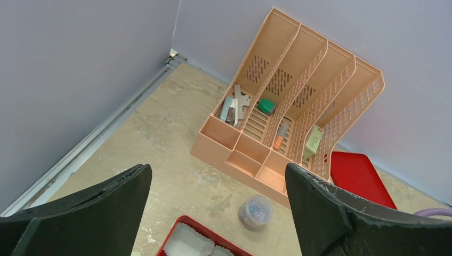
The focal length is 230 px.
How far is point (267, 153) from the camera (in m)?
0.538
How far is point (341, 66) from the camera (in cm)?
60.0
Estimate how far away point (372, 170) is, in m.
0.756
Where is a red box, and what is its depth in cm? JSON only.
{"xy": [220, 242], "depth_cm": 41.9}
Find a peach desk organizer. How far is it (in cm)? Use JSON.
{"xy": [298, 72], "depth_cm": 65.2}
